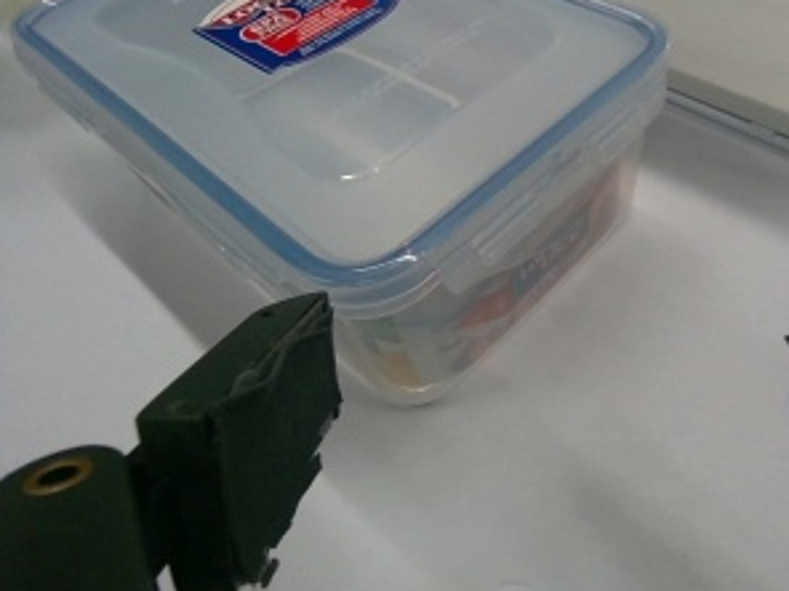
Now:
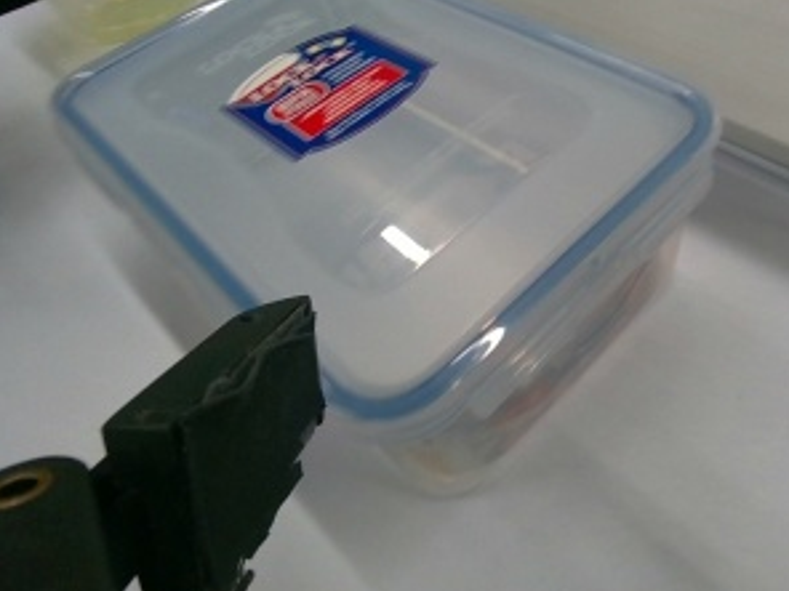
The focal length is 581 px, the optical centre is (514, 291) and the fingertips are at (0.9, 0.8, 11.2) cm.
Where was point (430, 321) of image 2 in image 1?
[399, 204]
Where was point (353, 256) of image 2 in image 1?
[325, 153]
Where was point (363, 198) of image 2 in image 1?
[335, 104]
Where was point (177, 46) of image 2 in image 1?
out of view
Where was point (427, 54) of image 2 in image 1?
out of view
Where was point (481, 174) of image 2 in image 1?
[448, 83]
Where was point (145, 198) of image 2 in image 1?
[115, 109]
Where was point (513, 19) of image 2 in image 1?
out of view
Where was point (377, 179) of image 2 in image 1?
[348, 89]
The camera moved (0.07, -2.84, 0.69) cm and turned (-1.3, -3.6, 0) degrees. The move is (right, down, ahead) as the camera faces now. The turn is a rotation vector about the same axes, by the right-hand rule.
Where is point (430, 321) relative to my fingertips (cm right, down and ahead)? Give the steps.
Same point in image 1: (399, 204)
Lens distortion: small
Corrected for the turn = (399, 204) rotated by (1.3, 3.6, 0) degrees = (436, 191)
Shift in y = 191 - 321 = -130 px
Pixels from centre = 191 - 291 = -100 px
Depth = (focal length × move down - pixels from centre × move ahead) / shift = (581 × (-2.84) - (-100) × 0.69) / (-130) = (-1650.04 - (-69)) / (-130) = -1581.04 / (-130) = 12.2 cm
Right of the camera = (x - centre x) × depth / focal length = (430 - 514) × 12.2 / 581 = -1.8 cm
Down from the camera = (y - centre y) × depth / focal length = (321 - 291) × 12.2 / 581 = 0.6 cm
Offset = (right, down, depth) - fingertips = (-1.8, 0.6, 12.2) - (0.9, 0.8, 11.2) = (-2.7, -0.2, 1.0) cm
Would the fingertips close on that exact spot? maybe
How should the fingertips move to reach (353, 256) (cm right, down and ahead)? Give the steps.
Same point in image 1: (325, 153)
Lens distortion: small
Corrected for the turn = (325, 153) rotated by (1.3, 3.6, 0) degrees = (364, 142)
Shift in y = 142 - 256 = -114 px
Pixels from centre = 142 - 291 = -149 px
Depth = (focal length × move down - pixels from centre × move ahead) / shift = (581 × (-2.84) - (-149) × 0.69) / (-114) = (-1650.04 - (-102.81)) / (-114) = -1547.23 / (-114) = 13.6 cm
Right of the camera = (x - centre x) × depth / focal length = (353 - 514) × 13.6 / 581 = -3.8 cm
Down from the camera = (y - centre y) × depth / focal length = (256 - 291) × 13.6 / 581 = -0.8 cm
Offset = (right, down, depth) - fingertips = (-3.8, -0.8, 13.6) - (0.9, 0.8, 11.2) = (-4.7, -1.6, 2.4) cm
Would the fingertips close on that exact spot? no
